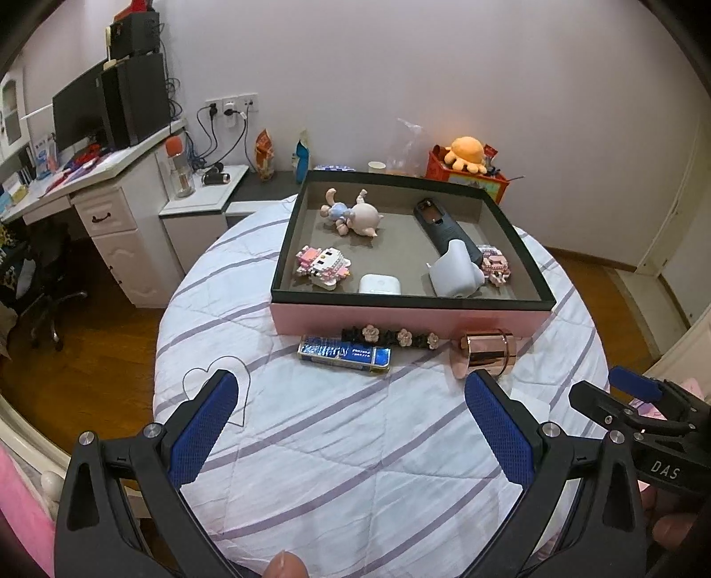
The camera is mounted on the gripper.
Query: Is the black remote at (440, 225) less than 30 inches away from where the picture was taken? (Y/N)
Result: Y
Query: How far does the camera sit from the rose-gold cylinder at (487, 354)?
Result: approx. 8.2 inches
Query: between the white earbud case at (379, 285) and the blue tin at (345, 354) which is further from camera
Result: the white earbud case
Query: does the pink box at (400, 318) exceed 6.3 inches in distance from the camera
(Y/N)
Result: Y
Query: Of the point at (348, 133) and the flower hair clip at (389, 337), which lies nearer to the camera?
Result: the flower hair clip at (389, 337)
